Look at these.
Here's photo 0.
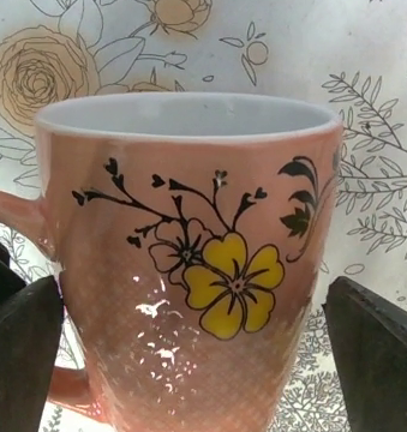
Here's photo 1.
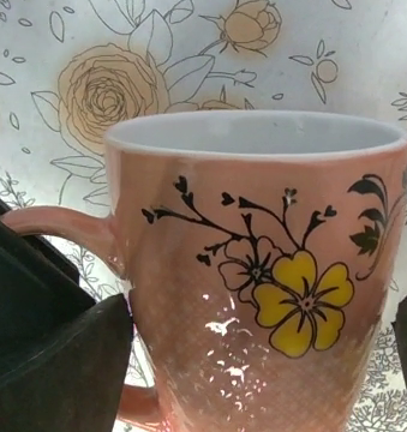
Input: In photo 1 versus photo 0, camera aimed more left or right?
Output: left
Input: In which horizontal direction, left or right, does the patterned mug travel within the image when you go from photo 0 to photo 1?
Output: right
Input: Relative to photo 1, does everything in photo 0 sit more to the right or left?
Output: left
